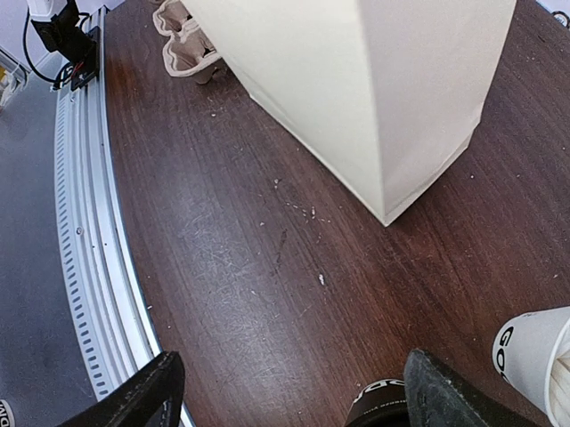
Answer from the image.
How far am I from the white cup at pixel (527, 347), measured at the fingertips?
Around 173 millimeters, I'd say.
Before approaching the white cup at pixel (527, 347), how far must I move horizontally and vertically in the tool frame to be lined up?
Move 160 millimeters right and 56 millimeters down.
